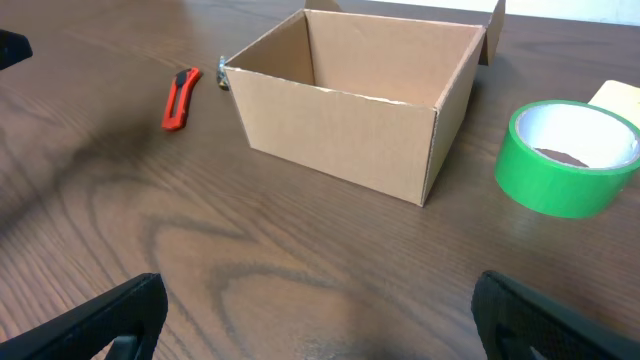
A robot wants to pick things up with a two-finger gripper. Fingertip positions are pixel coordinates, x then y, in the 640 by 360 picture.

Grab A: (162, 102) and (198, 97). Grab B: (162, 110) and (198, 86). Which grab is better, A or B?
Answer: A

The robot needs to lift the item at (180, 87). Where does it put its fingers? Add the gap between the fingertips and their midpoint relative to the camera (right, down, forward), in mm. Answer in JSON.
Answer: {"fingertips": [[163, 103], [197, 98]], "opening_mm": 47, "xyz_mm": [-187, -107, 443]}

